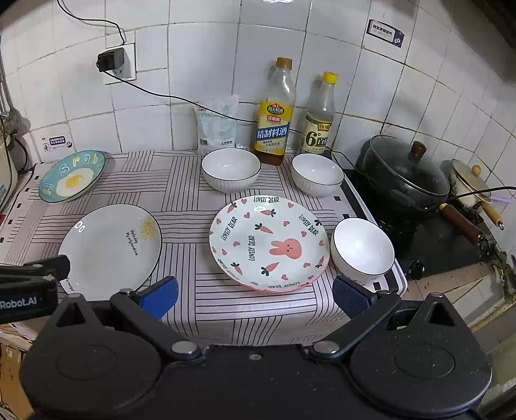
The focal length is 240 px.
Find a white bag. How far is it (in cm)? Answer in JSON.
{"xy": [218, 126], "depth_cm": 52.7}
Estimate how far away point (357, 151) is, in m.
0.694
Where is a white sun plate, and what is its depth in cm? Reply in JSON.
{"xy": [110, 249], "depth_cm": 36.4}
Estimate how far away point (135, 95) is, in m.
0.469
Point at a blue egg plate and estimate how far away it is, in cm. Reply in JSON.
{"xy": [73, 176], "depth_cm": 48.2}
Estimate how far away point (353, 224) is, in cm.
40.8
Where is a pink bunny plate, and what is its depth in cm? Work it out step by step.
Pixel: (269, 244)
Edges: (209, 241), (329, 246)
Apparent size = sqrt((329 - 209)**2 + (246 - 241)**2) = 120 px
Real size ~ 19.4 cm
Depth = focal length * real size / apparent size = 240 * 19.4 / 120 = 38.8 cm
